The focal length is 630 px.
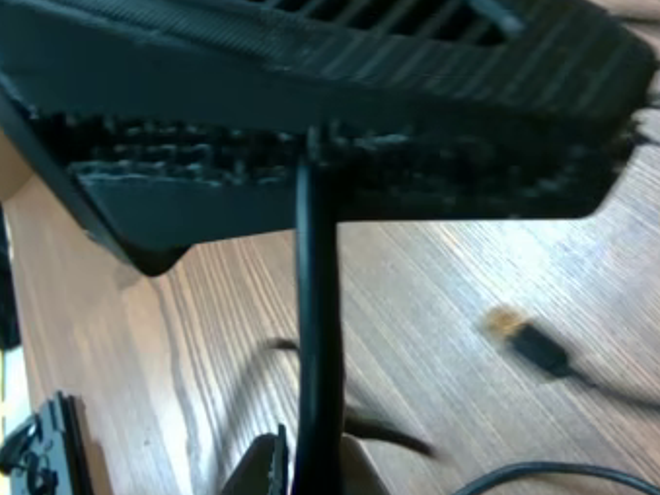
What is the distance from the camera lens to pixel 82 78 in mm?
81

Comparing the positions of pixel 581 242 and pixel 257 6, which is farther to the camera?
pixel 581 242

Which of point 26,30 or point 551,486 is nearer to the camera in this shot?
point 26,30

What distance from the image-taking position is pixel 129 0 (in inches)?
2.84

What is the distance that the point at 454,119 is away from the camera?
0.229 ft

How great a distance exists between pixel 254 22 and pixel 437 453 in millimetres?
360

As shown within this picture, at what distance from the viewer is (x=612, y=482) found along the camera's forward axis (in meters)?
0.34

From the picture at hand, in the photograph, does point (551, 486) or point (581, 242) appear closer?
point (551, 486)

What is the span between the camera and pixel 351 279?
484 millimetres

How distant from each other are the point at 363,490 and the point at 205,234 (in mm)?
52

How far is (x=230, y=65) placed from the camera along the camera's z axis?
7.1cm

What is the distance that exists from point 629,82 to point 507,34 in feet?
0.05

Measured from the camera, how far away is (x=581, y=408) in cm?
35.8

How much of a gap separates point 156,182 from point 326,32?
40mm

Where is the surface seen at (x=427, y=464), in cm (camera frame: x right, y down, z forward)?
(5.9, 13.2, 39.0)

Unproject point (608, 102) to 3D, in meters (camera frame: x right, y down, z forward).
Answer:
(0.029, -0.015, 0.067)

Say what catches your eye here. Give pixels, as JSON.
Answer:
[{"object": "cable", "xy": [312, 314]}]

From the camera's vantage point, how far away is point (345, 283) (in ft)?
1.59
